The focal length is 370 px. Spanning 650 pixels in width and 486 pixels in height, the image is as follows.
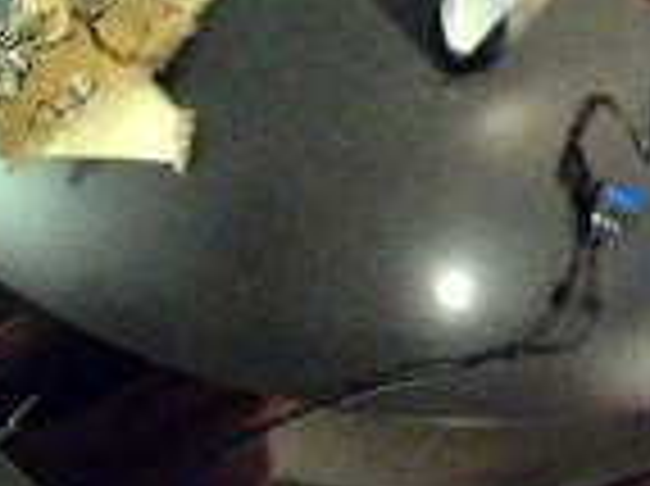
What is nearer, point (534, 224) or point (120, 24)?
point (120, 24)

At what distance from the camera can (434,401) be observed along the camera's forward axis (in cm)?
33.7

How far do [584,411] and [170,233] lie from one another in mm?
486

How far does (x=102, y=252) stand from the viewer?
11.68 inches

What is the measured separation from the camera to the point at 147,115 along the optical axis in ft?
0.899

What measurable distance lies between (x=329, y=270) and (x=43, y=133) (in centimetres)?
26.1

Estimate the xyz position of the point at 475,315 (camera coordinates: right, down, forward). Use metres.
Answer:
(0.136, 0.073, 0.329)

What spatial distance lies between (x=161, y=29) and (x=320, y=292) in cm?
26.1

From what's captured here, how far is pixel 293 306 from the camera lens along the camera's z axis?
31.3cm

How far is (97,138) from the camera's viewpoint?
0.272 meters

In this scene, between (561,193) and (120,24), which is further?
(561,193)

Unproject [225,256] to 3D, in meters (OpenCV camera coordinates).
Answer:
(-0.082, 0.013, 0.306)

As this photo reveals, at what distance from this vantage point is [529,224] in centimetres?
33.1

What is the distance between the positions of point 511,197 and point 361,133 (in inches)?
6.22

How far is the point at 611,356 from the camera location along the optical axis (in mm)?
355

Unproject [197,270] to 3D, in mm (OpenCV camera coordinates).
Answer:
(-106, 26, 305)

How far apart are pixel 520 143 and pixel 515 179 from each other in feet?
0.124

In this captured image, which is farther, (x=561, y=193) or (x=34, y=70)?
(x=561, y=193)

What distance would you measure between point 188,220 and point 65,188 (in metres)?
0.126

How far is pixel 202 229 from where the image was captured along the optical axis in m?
0.303

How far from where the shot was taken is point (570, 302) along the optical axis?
0.341 meters
